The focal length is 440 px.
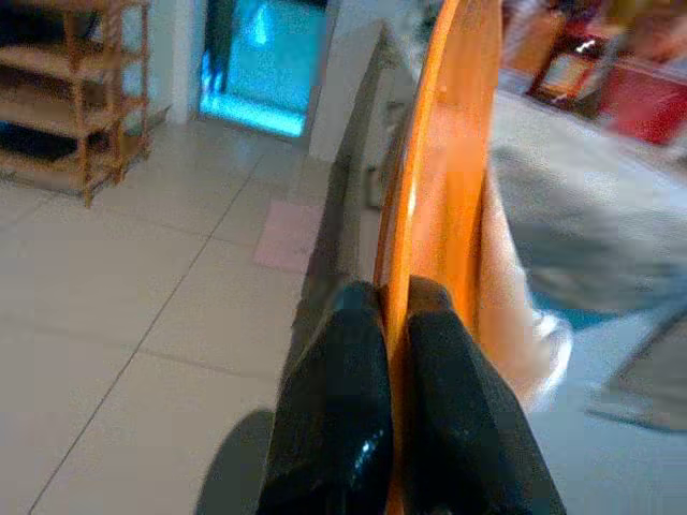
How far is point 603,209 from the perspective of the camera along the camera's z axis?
11.11 inches

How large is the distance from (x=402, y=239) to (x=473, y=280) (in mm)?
141

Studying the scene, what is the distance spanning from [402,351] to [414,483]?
0.020 m

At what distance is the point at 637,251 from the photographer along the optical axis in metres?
0.298

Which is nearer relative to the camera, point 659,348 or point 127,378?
point 659,348

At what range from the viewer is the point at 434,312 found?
74mm

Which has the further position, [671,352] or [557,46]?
[557,46]

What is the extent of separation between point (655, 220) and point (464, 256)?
174 mm

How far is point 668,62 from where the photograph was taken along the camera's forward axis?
0.537 meters

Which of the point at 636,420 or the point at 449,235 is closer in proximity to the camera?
the point at 449,235

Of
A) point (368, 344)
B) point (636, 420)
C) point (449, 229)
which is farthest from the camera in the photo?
point (636, 420)

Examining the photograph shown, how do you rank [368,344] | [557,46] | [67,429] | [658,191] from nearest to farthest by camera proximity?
[368,344] → [658,191] → [557,46] → [67,429]

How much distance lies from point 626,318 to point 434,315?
1.201 ft

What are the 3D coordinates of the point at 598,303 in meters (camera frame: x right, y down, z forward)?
(0.192, 0.032, 0.329)

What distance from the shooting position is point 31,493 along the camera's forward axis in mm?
770

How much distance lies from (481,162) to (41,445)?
98.4 cm

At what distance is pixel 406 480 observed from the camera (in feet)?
0.215

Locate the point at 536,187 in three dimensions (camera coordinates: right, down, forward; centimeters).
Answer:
(12.1, -4.7, 27.7)

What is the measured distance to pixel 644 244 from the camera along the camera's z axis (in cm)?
29.5

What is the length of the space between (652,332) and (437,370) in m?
0.393

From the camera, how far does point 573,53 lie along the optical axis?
1.953 ft

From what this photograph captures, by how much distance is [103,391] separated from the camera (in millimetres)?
939

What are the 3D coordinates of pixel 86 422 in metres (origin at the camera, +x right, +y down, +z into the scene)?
(-0.529, 0.328, 0.879)
